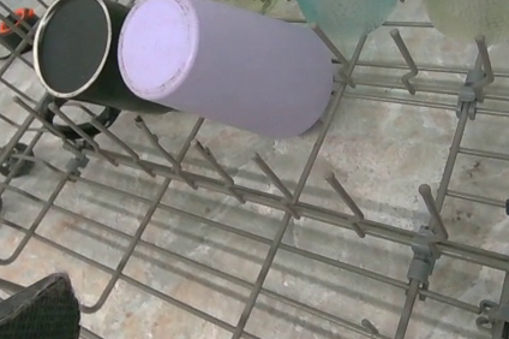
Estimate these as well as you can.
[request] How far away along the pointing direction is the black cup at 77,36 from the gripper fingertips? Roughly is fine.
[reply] 258 millimetres
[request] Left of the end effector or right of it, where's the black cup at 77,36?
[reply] Left
